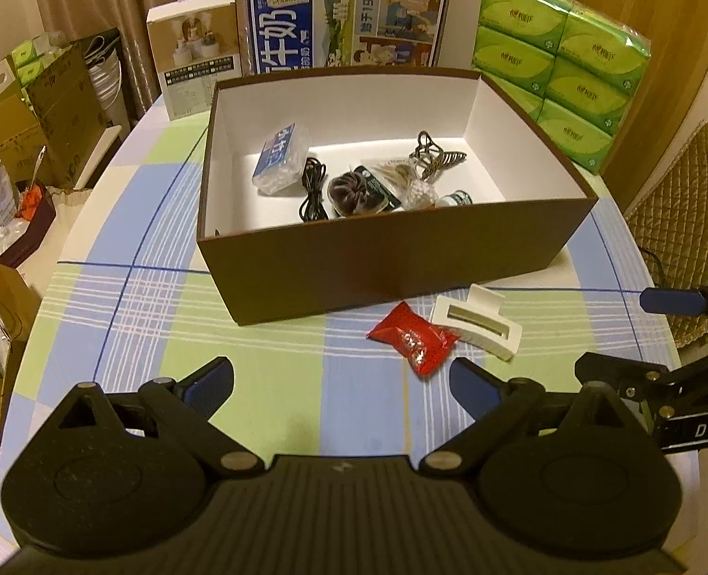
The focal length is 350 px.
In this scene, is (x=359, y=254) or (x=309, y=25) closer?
(x=359, y=254)

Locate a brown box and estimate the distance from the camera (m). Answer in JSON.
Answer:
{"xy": [376, 269], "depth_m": 0.278}

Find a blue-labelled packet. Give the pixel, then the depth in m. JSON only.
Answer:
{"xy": [281, 159], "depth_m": 0.353}

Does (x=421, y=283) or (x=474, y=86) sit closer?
(x=421, y=283)

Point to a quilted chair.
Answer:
[680, 222]

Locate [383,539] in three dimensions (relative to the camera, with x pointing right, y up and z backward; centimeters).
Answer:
(0.5, -3.8, -4.3)

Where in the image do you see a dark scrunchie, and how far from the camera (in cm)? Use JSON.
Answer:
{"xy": [350, 194], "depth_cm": 34.8}

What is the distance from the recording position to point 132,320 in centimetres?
29.6

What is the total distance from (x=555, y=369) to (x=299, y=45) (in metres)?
0.539

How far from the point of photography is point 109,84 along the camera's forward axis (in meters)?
0.965

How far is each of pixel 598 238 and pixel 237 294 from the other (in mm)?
463

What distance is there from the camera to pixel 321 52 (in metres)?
0.439

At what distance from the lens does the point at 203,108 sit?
0.478 m

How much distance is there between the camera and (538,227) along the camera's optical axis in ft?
0.924

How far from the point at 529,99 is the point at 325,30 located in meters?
0.340

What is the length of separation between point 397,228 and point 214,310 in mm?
189

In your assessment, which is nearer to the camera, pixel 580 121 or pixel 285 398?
pixel 285 398

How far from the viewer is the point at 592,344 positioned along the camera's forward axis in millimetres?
318

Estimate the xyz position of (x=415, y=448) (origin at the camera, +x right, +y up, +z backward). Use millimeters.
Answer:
(51, -130, -259)

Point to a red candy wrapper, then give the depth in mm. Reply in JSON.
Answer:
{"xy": [414, 341], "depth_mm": 286}

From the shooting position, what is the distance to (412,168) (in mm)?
393

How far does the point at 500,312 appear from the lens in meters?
0.332

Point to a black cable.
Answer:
[313,189]
